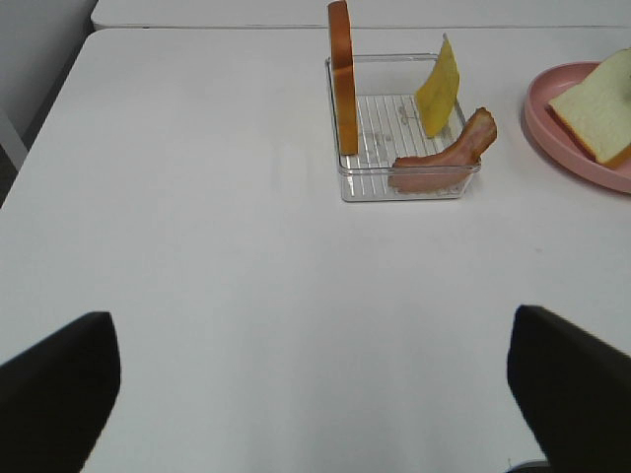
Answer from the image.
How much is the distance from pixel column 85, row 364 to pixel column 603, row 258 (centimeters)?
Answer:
46.1 centimeters
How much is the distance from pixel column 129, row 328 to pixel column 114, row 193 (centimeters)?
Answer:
15.5 centimeters
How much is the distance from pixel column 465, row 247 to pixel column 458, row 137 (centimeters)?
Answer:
11.2 centimeters
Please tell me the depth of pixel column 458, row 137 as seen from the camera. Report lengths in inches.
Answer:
19.0 inches
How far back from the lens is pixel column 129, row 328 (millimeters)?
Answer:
391 millimeters
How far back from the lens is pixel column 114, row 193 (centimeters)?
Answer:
48.5 centimeters
